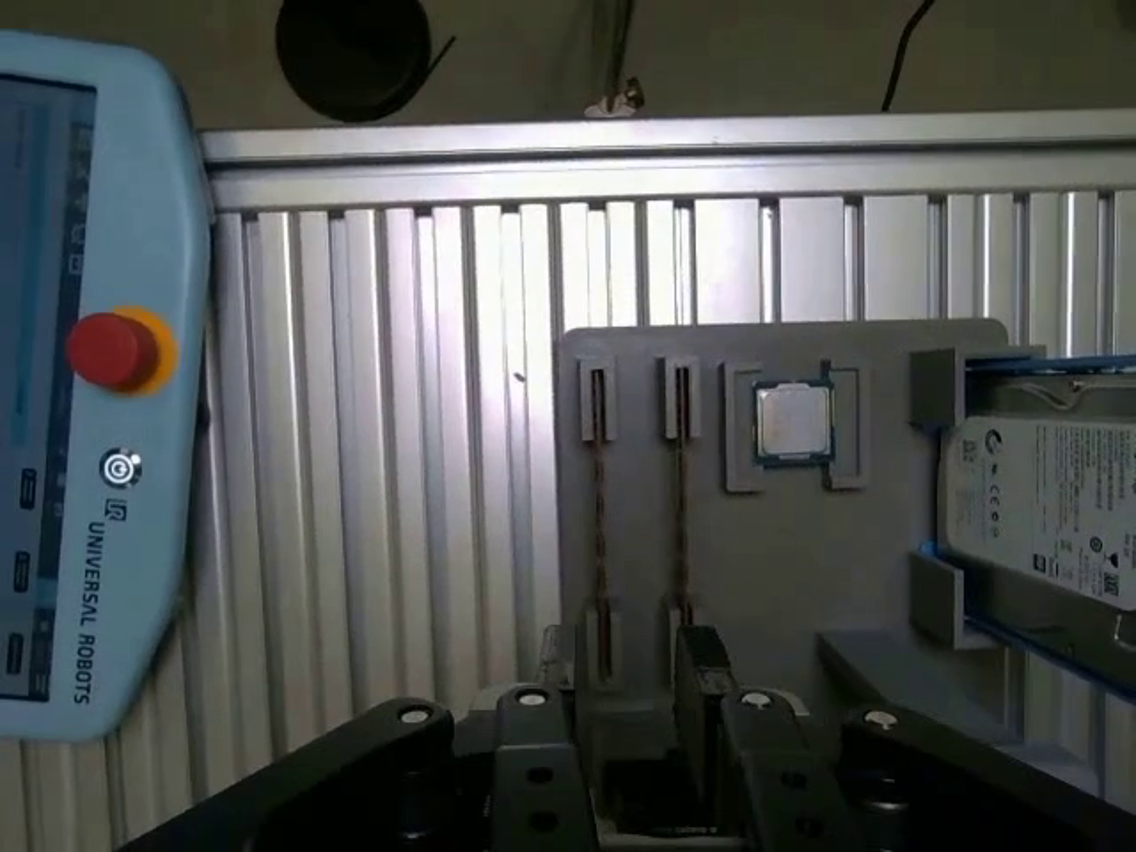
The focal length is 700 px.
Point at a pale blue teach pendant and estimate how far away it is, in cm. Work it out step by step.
Location: (107, 446)
Edges: (105, 45), (105, 733)
Apparent size = 733 − 45 = 688 px
Actual size ≈ 28.8 cm
Distance = focal length × actual size ÷ apparent size = 700 × 28.8 ÷ 688 = 29.3 cm
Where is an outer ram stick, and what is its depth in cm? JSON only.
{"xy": [599, 522], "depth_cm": 32.0}
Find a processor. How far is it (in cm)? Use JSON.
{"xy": [790, 425], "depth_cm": 30.9}
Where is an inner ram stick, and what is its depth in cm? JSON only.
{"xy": [678, 522], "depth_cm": 32.1}
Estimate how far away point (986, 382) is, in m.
0.282
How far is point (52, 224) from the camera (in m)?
0.287
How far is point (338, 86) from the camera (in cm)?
107.4
